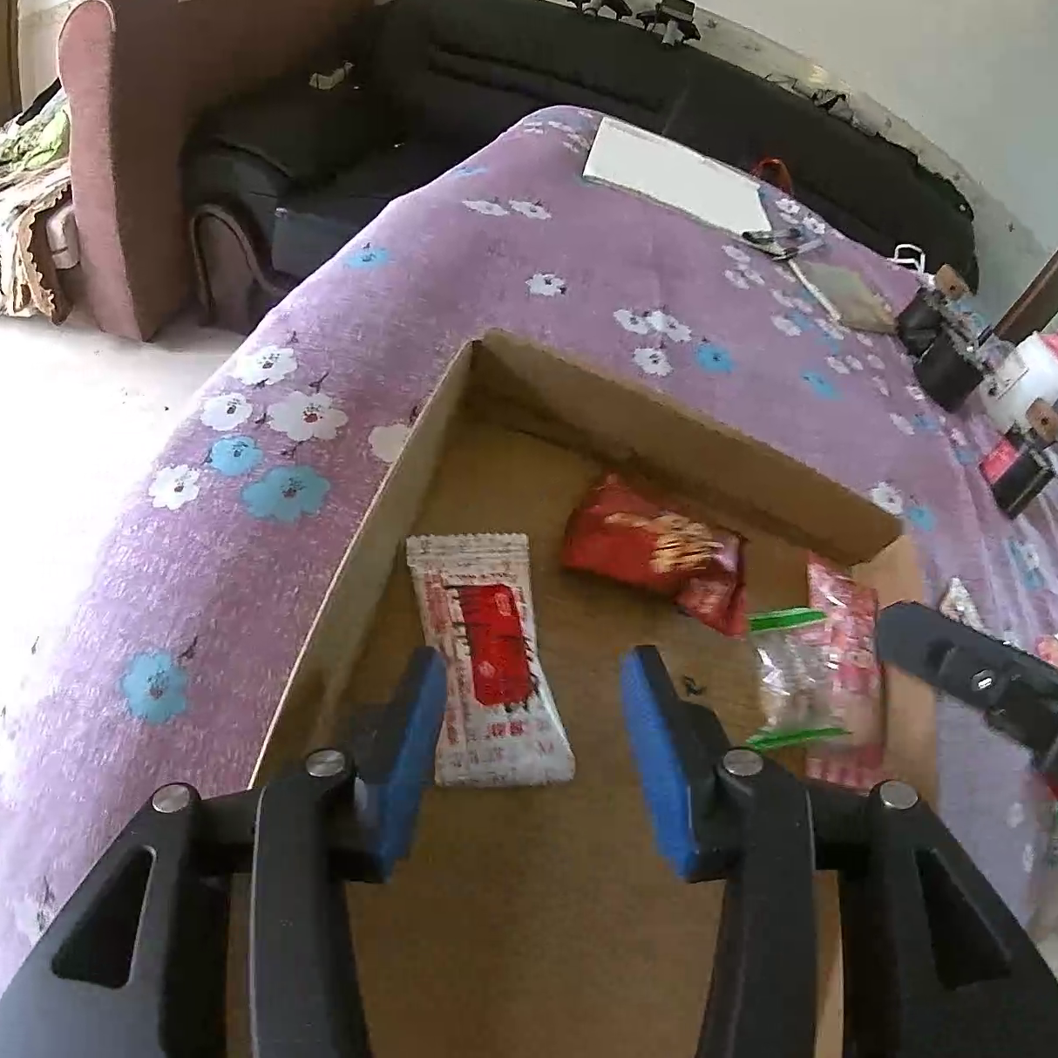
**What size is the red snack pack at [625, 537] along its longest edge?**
Maybe 6.5 centimetres.

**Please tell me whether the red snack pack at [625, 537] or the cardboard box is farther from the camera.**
I think the red snack pack.

